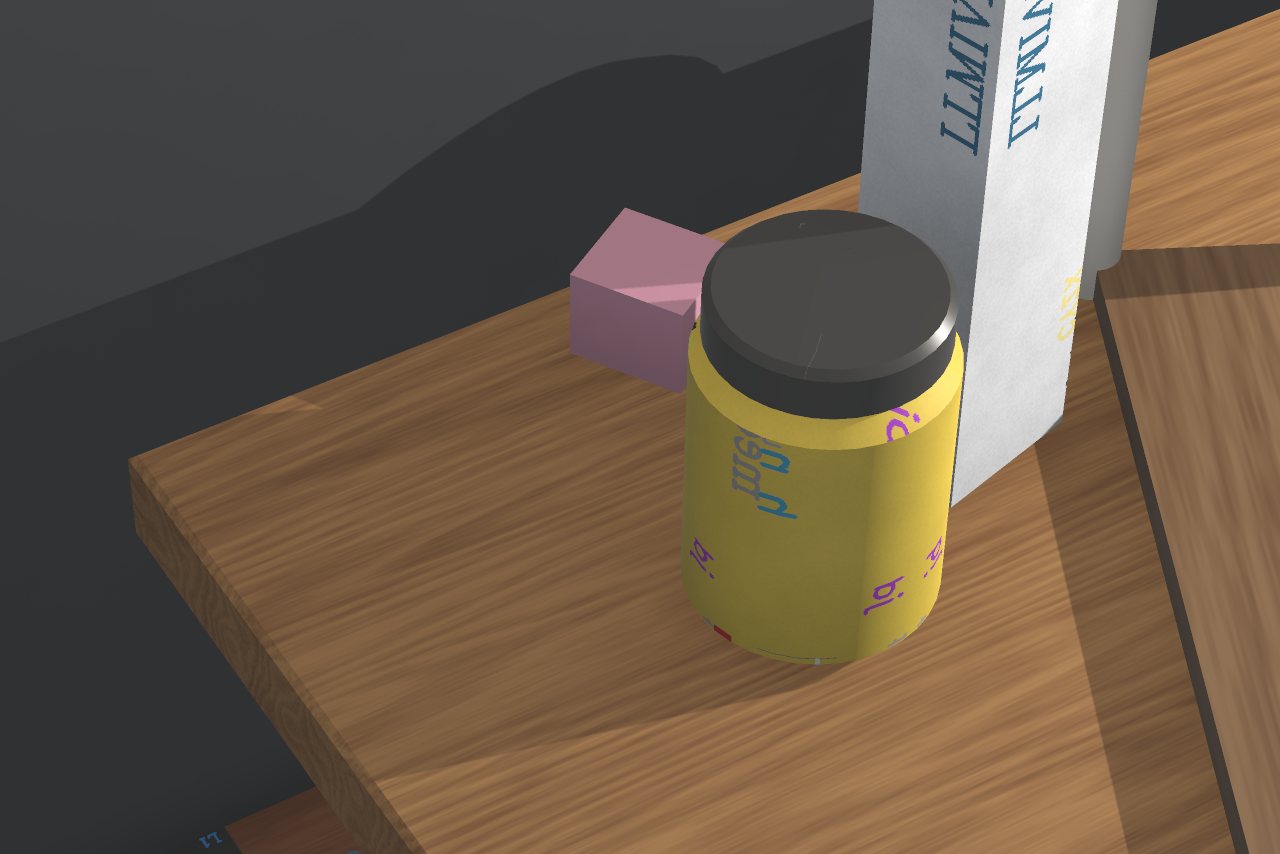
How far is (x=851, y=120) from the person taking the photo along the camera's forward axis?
153.8 cm

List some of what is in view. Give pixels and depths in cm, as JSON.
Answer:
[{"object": "block", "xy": [640, 298], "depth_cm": 91.0}]

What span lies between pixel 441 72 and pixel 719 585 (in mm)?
578

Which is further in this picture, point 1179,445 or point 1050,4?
point 1179,445

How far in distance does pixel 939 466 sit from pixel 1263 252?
0.17 metres

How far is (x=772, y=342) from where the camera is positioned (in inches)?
31.40

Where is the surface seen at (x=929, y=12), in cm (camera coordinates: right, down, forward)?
(6.4, -9.2, 80.8)

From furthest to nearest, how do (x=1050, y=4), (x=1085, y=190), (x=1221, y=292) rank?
(x=1221, y=292) → (x=1085, y=190) → (x=1050, y=4)

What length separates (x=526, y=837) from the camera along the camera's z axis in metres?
0.82

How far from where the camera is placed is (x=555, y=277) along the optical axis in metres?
1.50

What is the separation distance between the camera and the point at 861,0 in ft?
4.90

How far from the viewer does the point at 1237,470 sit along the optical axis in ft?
2.93

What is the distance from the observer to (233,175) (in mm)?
1366

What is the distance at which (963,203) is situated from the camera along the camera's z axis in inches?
32.80

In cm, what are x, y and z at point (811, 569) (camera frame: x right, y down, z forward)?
(3.9, 3.2, 82.9)

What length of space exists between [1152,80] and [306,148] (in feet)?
1.47

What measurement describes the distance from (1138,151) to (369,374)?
0.23 metres

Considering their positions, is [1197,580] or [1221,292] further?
[1221,292]
